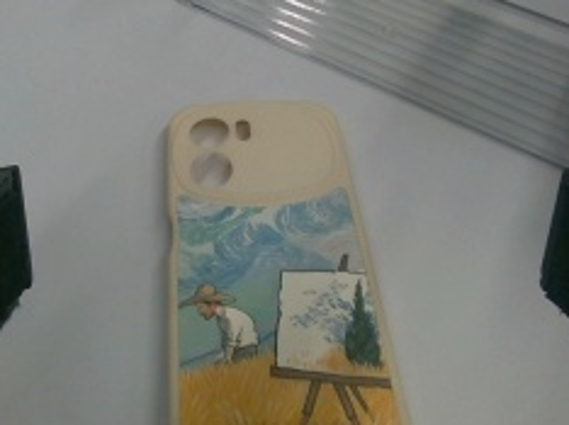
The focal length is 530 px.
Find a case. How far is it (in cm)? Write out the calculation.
Position in the image: (271, 270)
Edge pixels: (169, 272), (374, 270)
Apparent size = sqrt((374 - 169)**2 + (272 - 270)**2) = 205 px
True size ~ 8.0 cm
Distance = focal length * true size / apparent size = 530 * 8.0 / 205 = 20.7 cm
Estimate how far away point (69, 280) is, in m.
0.213
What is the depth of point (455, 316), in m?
0.210
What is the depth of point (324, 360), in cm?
18.6
